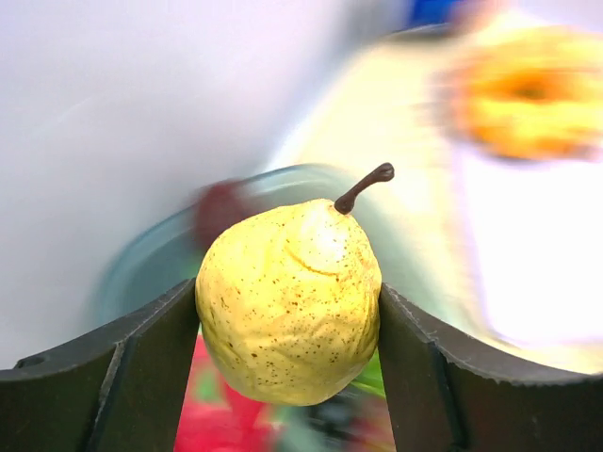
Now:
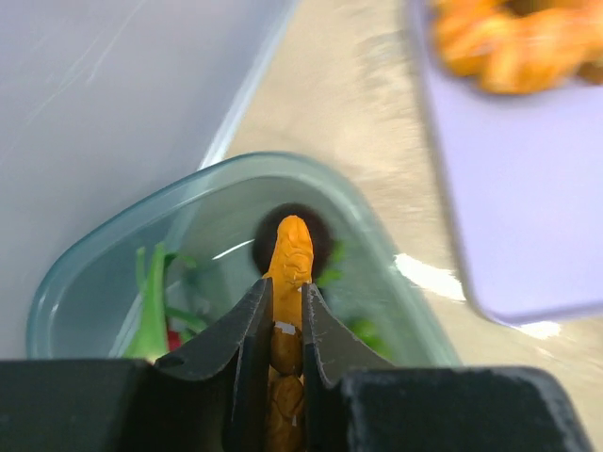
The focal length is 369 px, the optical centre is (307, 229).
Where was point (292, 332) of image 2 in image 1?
moved
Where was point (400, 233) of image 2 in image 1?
[426, 260]
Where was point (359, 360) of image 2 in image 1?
on the gripper
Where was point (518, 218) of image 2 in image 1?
[525, 257]
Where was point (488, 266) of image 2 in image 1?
[500, 295]
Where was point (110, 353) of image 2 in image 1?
hidden
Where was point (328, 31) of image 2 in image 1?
[374, 97]
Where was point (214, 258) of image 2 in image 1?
hidden
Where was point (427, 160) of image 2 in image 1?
[450, 203]
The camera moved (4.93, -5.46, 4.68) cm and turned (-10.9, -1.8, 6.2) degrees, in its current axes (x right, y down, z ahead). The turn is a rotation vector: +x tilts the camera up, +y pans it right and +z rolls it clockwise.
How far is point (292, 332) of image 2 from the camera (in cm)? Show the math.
Same point in image 1: it moved, so can't triangulate
Depth by eye ≈ 12.2 cm
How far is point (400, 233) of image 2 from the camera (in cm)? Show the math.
Same point in image 1: (426, 260)
Lens distortion: small
Corrected for the turn = (426, 260) rotated by (10.9, 1.8, -6.2) degrees = (439, 176)
Disparity in y = 176 - 233 = -57 px
Pixels from centre = 176 - 229 = -53 px
Depth = (focal length · move down - pixels from centre · move ahead) / disparity = (369 · (-5.46) - (-53) · 4.68) / (-57) = (-2014.74 - (-248.04)) / (-57) = -1766.7 / (-57) = 31.0 cm
